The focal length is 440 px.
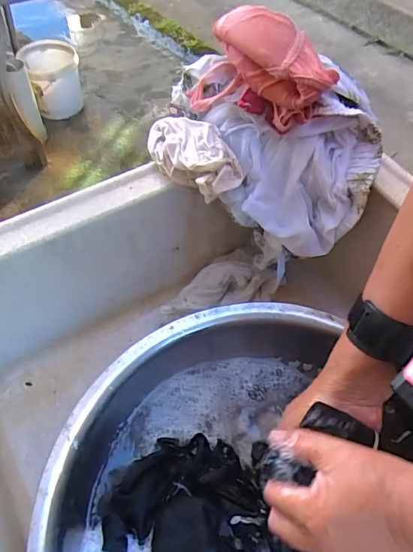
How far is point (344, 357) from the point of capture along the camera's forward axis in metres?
0.36

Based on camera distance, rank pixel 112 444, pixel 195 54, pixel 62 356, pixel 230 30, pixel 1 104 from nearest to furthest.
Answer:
pixel 230 30 → pixel 112 444 → pixel 62 356 → pixel 1 104 → pixel 195 54

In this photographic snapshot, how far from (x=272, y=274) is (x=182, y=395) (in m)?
0.20

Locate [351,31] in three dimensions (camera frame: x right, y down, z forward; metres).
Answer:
(0.785, -1.317, 2.357)

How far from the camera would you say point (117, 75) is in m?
2.14

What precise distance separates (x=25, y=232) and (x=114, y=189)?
9.9 centimetres

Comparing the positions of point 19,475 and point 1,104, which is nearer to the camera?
point 19,475

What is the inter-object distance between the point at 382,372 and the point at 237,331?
0.608ft

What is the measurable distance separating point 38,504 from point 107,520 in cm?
7.2

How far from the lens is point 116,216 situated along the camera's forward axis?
0.45 metres

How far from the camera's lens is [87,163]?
1.58m

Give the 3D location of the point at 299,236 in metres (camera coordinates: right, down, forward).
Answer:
(0.099, -0.042, 0.462)

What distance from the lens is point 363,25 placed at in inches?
90.72

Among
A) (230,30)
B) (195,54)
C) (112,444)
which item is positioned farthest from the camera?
(195,54)

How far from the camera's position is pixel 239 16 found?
15.93 inches

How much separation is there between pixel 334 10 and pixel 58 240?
254.5 cm

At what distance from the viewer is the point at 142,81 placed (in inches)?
83.03

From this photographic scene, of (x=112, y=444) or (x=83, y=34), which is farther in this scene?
(x=83, y=34)

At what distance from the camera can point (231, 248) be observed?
61.7 cm

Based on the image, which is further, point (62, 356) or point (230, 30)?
point (62, 356)

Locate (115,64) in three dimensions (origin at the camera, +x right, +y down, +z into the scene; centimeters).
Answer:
(-46.3, -107.2, 221.1)

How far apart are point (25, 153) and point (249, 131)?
129.2 cm

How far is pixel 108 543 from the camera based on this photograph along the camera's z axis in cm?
40.6
